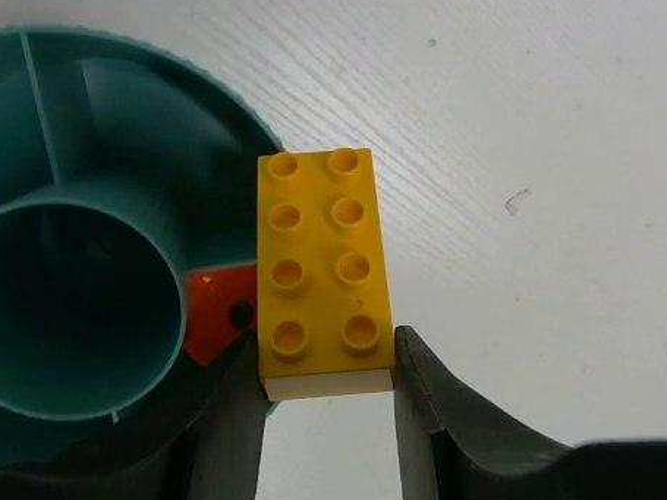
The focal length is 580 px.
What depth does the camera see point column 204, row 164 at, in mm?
250 mm, roughly.
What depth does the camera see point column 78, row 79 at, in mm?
219 mm, roughly.
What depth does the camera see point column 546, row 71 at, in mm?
295 mm, roughly.
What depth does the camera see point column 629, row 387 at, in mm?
354 mm, roughly.
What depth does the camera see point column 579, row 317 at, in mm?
334 mm, roughly.
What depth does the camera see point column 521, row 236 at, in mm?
314 mm, roughly.
